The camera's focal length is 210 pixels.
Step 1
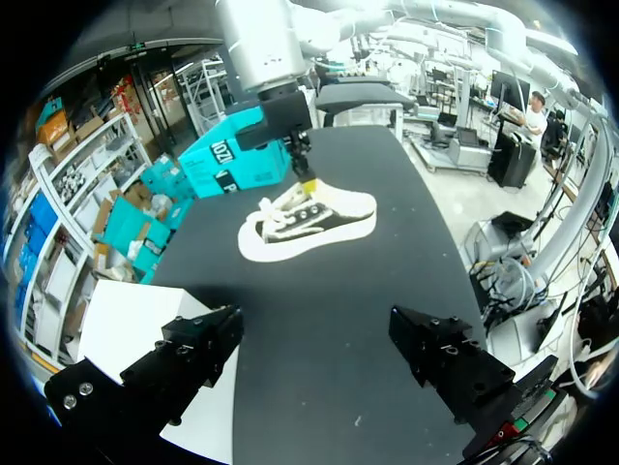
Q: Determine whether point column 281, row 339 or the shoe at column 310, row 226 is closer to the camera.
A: point column 281, row 339
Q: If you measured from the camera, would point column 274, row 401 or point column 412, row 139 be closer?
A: point column 274, row 401
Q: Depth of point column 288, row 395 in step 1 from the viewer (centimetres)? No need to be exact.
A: 21 cm
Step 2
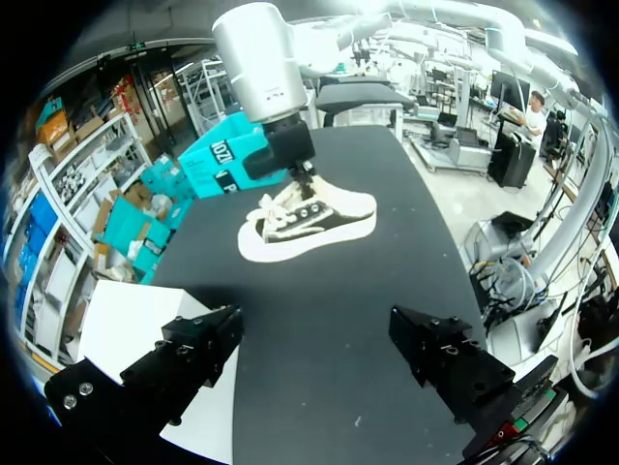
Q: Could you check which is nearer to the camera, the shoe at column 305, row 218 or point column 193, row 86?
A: the shoe at column 305, row 218
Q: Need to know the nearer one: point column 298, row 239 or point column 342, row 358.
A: point column 342, row 358
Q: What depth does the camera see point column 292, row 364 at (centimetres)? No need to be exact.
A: 24 cm
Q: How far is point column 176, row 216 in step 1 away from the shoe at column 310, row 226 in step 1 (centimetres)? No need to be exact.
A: 171 cm
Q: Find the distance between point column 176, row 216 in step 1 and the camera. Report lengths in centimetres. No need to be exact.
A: 151 cm
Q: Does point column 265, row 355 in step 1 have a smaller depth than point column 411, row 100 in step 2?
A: yes
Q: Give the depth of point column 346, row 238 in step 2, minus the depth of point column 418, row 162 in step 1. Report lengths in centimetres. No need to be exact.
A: -142 cm
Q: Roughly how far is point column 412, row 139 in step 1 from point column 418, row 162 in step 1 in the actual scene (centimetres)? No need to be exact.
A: 44 cm
